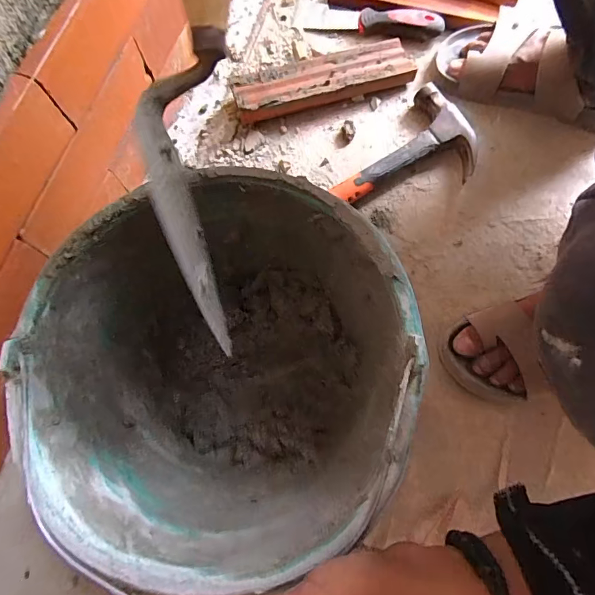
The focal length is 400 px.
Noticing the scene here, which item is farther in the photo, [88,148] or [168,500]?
[88,148]

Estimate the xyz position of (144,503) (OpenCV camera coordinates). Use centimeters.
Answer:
(-11.0, 14.7, 29.0)

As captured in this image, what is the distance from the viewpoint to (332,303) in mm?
360

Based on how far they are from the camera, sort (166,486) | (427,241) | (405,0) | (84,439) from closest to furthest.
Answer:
(84,439) < (166,486) < (427,241) < (405,0)

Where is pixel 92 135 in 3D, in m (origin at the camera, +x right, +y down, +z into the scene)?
(-0.201, -0.160, 0.402)

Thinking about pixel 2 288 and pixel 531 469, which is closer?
pixel 2 288

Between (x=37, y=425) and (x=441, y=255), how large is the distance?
411mm

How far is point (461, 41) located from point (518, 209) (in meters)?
0.233

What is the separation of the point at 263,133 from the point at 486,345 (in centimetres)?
36.0

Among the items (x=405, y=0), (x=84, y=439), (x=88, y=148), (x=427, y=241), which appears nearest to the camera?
(x=84, y=439)

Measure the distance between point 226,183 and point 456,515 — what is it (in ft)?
1.258

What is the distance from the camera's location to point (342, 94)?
501mm

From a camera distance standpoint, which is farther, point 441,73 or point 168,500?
point 441,73

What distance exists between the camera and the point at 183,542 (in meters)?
0.260

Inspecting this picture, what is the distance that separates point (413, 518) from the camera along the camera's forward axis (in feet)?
1.298

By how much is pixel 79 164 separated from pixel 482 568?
0.453m

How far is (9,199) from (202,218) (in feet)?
0.526

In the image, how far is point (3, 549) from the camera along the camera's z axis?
408 millimetres

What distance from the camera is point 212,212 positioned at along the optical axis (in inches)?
12.74

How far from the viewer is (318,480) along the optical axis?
0.307 m

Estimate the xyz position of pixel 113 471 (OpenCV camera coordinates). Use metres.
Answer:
(-0.133, 0.126, 0.295)

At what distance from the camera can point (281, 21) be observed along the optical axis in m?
0.551

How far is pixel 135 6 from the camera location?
39.7 cm
